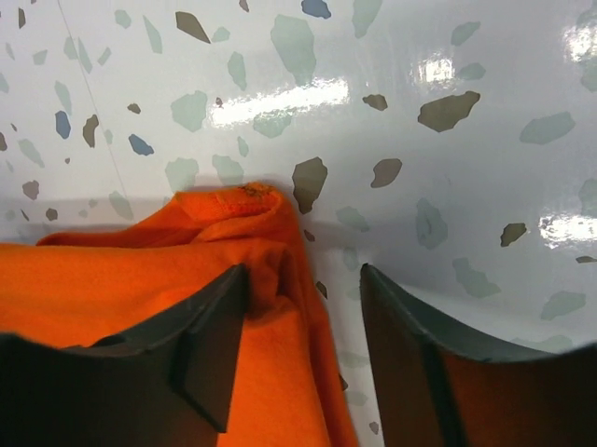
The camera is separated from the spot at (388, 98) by 12.6 cm.
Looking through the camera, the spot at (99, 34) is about 16.6 cm away.
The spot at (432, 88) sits 11.9 cm from the camera.
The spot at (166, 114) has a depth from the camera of 16.7 cm.
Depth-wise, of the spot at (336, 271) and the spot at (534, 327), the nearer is the spot at (534, 327).
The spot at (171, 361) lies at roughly 6.9 cm from the camera.
